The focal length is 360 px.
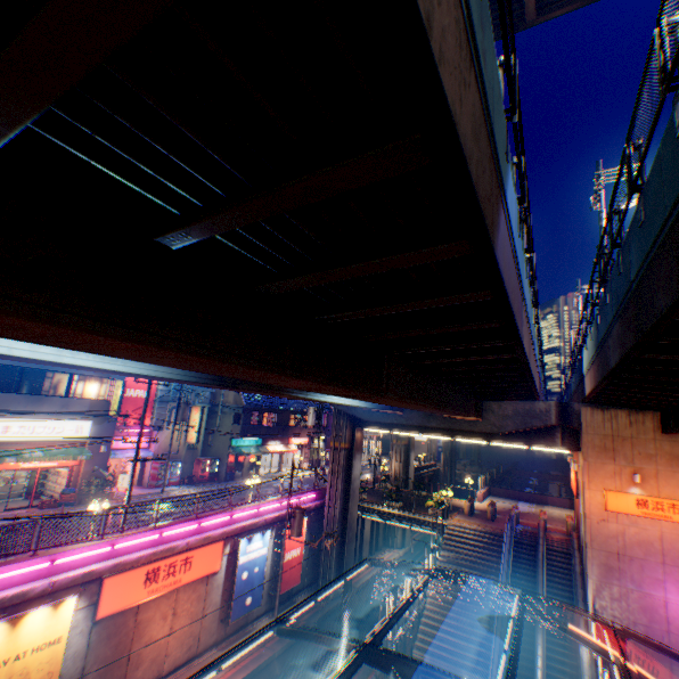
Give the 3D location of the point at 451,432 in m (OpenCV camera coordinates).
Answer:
(8.04, 6.68, 26.01)

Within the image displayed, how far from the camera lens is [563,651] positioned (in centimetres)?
1885

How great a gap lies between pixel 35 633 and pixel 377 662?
39.8ft

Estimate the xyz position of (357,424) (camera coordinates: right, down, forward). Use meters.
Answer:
(1.45, 6.97, 29.76)

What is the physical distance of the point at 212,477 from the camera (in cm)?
3503

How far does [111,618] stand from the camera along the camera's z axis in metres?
15.7

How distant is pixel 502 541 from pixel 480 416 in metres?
9.17

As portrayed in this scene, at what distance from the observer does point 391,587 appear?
31867 millimetres

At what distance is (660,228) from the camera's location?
18.8ft

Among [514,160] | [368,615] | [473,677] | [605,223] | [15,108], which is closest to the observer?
[15,108]

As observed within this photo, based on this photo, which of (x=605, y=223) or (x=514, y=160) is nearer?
(x=514, y=160)

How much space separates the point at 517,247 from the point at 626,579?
2113 cm

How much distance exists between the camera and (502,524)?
90.9 feet

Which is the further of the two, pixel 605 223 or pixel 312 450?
pixel 312 450

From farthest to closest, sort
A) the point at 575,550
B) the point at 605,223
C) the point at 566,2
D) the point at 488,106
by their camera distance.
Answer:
the point at 575,550 > the point at 566,2 > the point at 605,223 > the point at 488,106

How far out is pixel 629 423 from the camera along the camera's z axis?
65.1 feet

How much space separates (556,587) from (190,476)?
2914cm

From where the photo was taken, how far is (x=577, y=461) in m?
24.4

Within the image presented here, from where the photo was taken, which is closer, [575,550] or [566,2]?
[566,2]

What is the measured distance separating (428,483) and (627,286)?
167ft

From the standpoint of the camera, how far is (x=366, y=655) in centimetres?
1015

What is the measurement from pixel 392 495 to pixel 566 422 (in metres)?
14.8

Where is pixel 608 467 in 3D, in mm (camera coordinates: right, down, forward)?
(14808, 7063, 19861)
